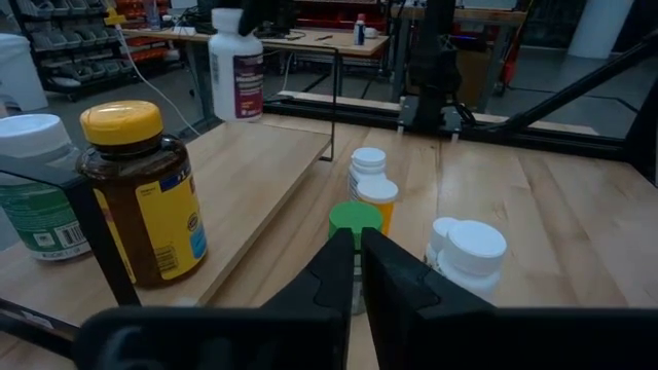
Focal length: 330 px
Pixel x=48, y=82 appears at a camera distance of 315.9cm.
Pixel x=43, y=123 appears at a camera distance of 25.1cm.
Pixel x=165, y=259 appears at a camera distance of 25.4cm.
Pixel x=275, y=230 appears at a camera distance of 40.7cm.
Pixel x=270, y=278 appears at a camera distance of 34.1cm.
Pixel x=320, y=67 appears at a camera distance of 396.2cm.
